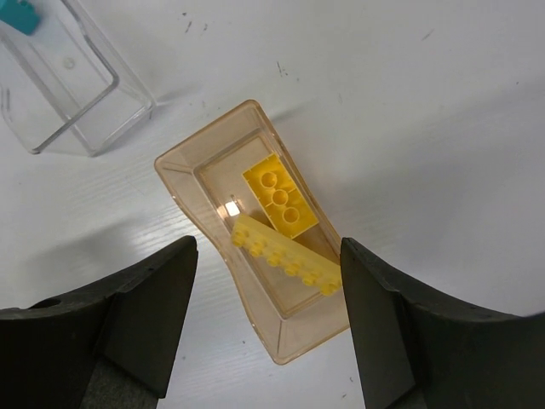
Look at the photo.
1. If you stood behind the camera looking the way it points, which hand would be on the side of the small teal lego at 21,17: left or right?
left
2. If a tracker's offset is estimated x minus true x (rightward positive), and it put the estimate on the small teal lego at 21,17 when the truth was the yellow brick at 269,181, is the offset positive or negative?
negative
3. After rotating the image 180 degrees, would the small teal lego at 21,17 be shown lower than the yellow brick at 269,181?
yes
